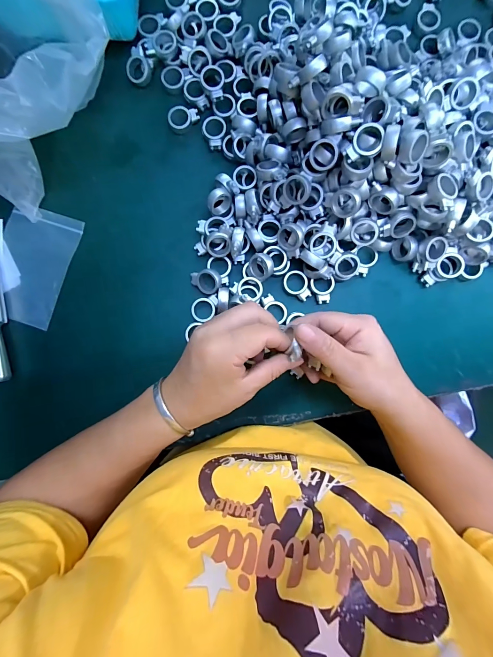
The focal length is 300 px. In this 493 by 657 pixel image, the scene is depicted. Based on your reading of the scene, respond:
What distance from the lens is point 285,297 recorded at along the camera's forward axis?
12.78 inches

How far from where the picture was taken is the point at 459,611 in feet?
0.543

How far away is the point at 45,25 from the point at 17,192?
0.500ft

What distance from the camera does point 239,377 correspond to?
23.2cm

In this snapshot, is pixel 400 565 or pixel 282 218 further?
pixel 282 218

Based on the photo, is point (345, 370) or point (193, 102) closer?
point (345, 370)

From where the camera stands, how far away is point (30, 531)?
0.193m

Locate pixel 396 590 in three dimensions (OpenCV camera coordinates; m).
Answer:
(0.084, 0.146, 0.175)

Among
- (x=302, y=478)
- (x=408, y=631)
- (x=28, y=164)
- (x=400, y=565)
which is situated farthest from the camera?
(x=28, y=164)

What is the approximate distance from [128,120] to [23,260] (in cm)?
19.3

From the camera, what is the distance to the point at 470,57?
0.306 meters

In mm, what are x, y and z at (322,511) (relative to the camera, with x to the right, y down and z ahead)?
(52, 125, 211)

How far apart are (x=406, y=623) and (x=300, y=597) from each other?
55 mm

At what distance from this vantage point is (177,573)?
0.510 ft

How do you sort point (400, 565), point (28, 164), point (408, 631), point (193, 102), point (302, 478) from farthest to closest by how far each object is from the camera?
point (193, 102), point (28, 164), point (302, 478), point (400, 565), point (408, 631)

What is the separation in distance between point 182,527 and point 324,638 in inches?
3.42

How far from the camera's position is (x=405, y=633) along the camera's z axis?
0.513 feet

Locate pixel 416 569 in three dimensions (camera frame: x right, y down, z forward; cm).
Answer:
(10.2, 14.5, 18.7)

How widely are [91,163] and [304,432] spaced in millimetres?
367

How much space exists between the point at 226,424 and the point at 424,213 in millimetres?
289

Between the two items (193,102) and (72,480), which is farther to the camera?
(193,102)

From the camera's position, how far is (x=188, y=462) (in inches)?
9.02

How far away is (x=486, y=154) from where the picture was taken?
0.916ft
